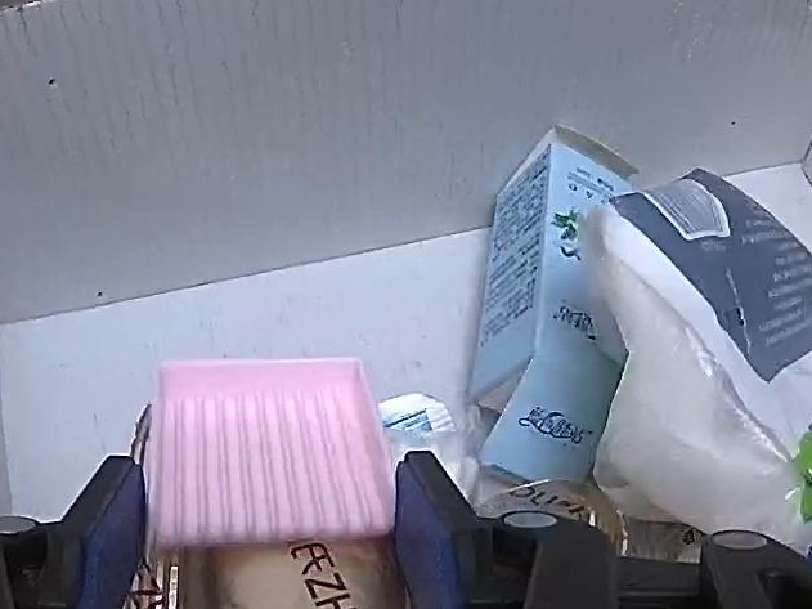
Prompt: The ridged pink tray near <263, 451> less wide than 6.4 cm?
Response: yes

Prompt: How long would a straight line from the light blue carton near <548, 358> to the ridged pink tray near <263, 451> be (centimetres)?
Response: roughly 8.5 cm

